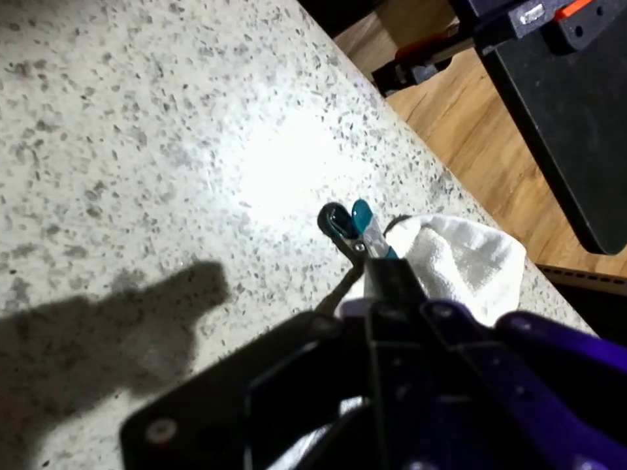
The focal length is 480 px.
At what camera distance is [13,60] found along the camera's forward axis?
7.71 inches

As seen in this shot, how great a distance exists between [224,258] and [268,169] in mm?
51

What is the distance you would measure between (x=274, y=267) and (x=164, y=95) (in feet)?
0.328

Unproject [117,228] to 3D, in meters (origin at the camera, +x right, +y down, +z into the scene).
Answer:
(-0.090, -0.003, 0.217)

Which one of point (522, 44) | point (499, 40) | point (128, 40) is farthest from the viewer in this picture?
point (522, 44)

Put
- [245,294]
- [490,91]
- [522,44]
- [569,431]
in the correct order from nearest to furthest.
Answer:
[569,431]
[245,294]
[522,44]
[490,91]

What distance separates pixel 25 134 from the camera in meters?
0.199

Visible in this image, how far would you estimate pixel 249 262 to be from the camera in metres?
0.245

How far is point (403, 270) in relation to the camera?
0.501 ft

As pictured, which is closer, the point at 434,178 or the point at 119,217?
the point at 119,217

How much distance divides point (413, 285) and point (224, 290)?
121 millimetres

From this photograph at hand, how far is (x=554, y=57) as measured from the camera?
1.109 ft

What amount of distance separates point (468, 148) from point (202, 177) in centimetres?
136.2

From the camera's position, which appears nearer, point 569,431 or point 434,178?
point 569,431

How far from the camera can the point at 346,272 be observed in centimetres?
26.9

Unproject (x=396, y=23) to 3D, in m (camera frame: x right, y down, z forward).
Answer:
(0.217, -0.557, 1.268)

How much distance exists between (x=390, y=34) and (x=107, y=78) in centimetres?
118.2

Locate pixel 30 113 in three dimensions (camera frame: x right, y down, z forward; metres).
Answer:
(-0.120, -0.051, 0.200)

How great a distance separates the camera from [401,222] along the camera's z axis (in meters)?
0.280

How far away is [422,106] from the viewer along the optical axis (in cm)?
138.2

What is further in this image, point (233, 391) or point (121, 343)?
point (121, 343)

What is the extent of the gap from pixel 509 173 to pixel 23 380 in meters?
1.563

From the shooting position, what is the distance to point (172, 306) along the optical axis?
23.0cm
